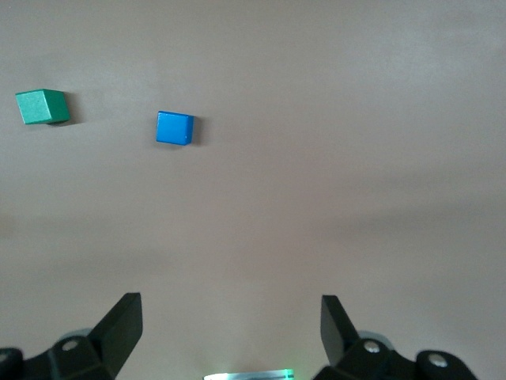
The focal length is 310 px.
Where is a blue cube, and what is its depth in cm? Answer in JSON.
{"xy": [175, 128], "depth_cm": 49.6}
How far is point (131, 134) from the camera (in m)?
0.544
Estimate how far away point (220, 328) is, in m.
0.631
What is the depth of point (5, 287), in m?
0.618
